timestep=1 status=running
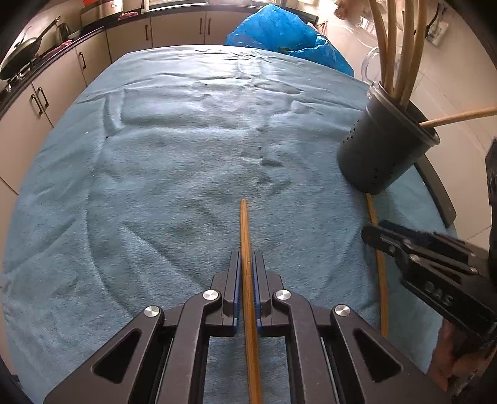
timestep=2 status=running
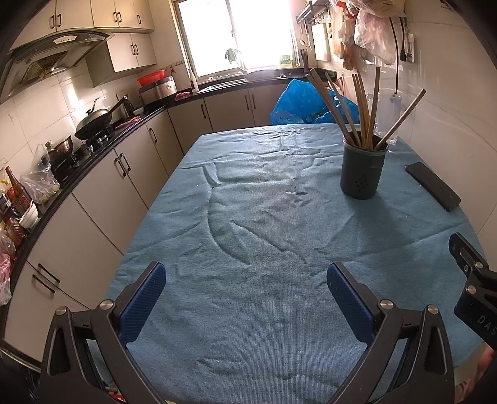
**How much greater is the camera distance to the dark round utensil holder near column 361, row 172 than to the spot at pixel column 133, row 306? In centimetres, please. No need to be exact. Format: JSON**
{"result_cm": 20}

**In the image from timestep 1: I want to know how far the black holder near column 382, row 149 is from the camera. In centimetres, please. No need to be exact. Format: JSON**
{"result_cm": 13}

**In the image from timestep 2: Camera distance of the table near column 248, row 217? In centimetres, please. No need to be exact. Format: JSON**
{"result_cm": 31}

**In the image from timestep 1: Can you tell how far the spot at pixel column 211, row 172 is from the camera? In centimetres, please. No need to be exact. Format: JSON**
{"result_cm": 16}

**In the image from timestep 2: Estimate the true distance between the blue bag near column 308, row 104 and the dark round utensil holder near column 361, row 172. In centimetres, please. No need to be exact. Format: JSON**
{"result_cm": 66}

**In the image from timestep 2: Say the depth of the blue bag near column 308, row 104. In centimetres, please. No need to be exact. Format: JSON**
{"result_cm": 76}

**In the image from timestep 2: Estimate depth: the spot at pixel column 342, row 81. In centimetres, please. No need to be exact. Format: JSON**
{"result_cm": 101}

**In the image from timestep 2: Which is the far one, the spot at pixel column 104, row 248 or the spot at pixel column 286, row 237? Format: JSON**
{"result": "spot at pixel column 104, row 248"}

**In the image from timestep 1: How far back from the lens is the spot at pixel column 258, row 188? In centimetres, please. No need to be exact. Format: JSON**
{"result_cm": 16}

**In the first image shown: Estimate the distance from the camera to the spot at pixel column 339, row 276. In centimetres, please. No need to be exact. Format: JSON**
{"result_cm": 13}

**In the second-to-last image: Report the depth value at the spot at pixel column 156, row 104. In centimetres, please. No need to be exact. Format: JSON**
{"result_cm": 19}

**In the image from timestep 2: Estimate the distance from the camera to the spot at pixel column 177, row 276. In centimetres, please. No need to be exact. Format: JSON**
{"result_cm": 25}

